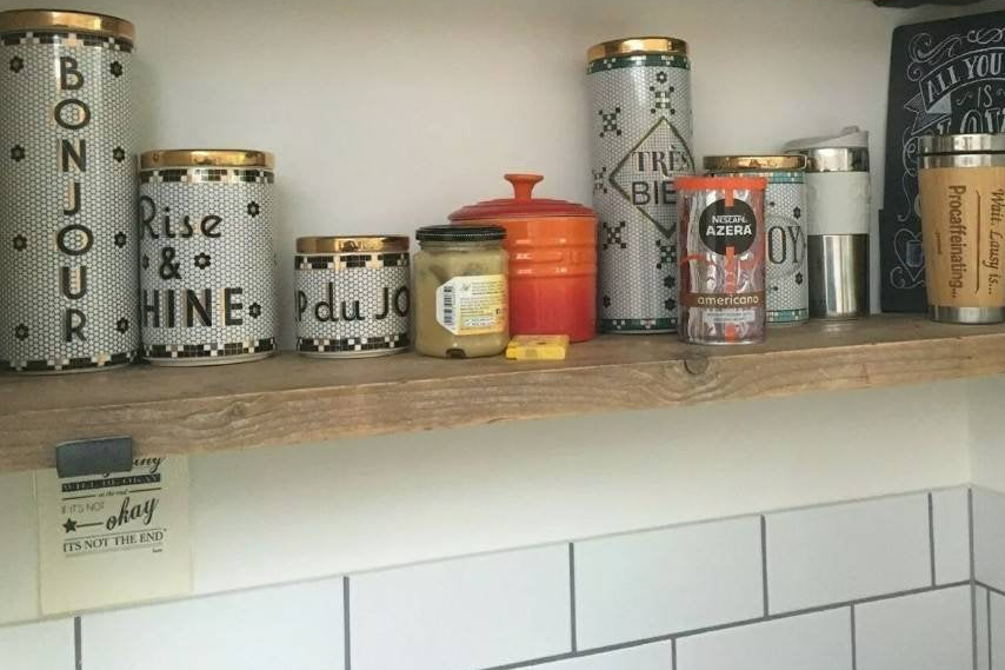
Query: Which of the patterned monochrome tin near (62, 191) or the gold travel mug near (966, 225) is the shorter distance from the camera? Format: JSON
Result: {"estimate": "patterned monochrome tin"}
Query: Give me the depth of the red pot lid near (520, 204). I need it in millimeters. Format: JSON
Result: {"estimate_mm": 1174}
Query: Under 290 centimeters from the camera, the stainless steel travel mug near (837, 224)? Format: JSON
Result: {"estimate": true}
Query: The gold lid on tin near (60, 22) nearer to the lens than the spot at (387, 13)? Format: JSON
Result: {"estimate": true}
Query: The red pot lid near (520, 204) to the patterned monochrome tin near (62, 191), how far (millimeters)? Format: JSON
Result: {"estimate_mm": 365}
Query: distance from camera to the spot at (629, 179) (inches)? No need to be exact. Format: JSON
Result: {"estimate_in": 48}
